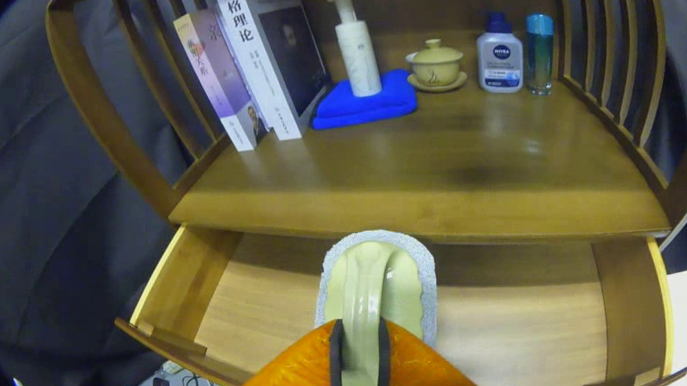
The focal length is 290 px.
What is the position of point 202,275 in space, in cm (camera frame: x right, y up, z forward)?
(-18.6, -12.0, 34.0)

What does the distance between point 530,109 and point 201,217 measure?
416 millimetres

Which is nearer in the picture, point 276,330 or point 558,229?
point 558,229

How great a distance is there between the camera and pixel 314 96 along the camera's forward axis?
15.93 inches

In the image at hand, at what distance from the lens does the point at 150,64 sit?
0.279 meters

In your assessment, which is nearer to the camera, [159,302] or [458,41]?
[159,302]

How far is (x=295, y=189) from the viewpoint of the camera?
0.292 meters

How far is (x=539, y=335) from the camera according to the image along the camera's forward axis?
20.1 centimetres

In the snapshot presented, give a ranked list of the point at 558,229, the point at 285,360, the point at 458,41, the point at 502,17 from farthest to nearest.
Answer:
the point at 458,41, the point at 502,17, the point at 558,229, the point at 285,360

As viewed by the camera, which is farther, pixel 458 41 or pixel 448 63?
pixel 458 41

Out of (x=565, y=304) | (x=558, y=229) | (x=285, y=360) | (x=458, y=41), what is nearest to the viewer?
(x=285, y=360)

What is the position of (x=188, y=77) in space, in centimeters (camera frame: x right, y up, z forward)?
(-21.7, 18.5, 33.7)

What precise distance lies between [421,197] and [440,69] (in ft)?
0.743

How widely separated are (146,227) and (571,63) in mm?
1114

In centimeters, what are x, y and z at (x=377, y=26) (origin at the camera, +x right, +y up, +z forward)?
(4.7, 30.5, 39.4)

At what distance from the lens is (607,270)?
194 millimetres

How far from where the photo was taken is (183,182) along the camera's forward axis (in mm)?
347

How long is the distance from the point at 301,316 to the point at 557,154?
334 mm

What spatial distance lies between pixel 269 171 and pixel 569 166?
31.6cm

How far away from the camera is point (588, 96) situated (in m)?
0.263

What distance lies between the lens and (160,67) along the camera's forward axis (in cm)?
29.6

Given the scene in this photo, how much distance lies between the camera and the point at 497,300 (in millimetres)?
246

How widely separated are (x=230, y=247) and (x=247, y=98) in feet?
0.783
